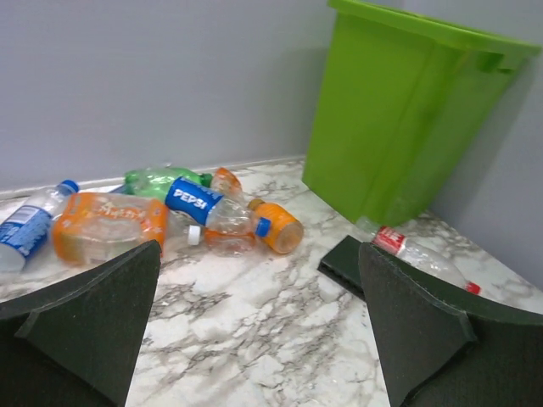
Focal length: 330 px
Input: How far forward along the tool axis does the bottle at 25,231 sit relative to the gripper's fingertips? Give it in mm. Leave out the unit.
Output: 177
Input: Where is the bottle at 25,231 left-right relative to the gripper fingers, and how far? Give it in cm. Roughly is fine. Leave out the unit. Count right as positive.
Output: -32
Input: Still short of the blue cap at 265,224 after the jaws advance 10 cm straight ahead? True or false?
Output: true
